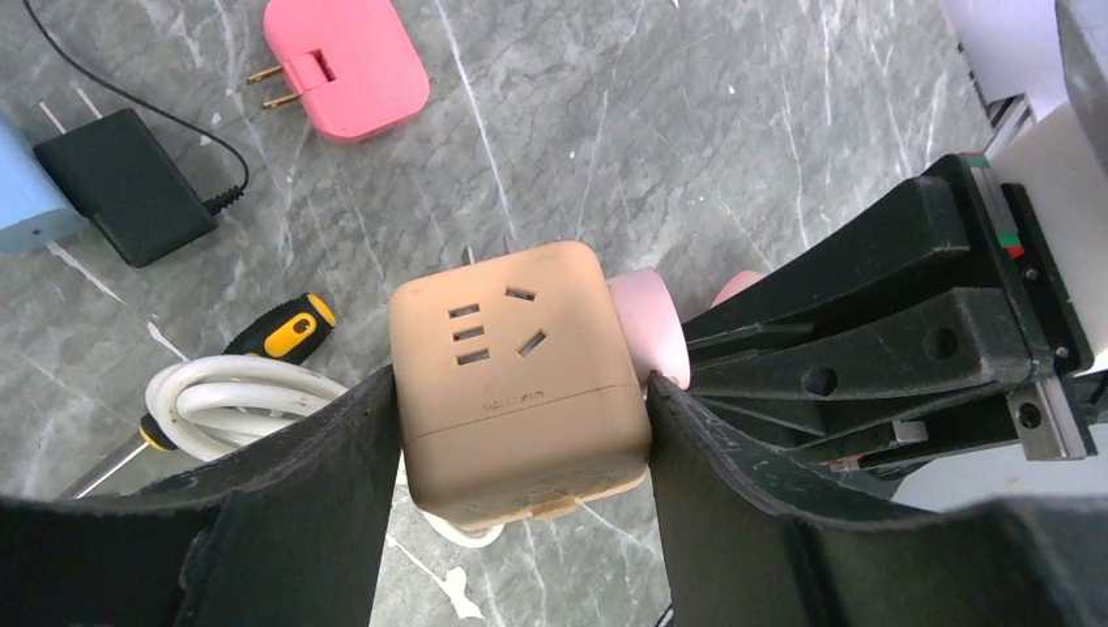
**Question:** How wide does the hand have to open to take the tan cube socket located at <524, 423>, in metres? Return JSON.
**Answer:** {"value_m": 0.053}

**Question:** Is the plug located at <340, 45> or is the tan cube socket located at <524, 423> the farther one from the camera? Return JSON.
**Answer:** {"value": "plug"}

**Question:** Measure the tan cube socket located at <524, 423> to the plug located at <340, 45>, straight line. Give it in metres. Return JSON.
**Answer:** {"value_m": 0.210}

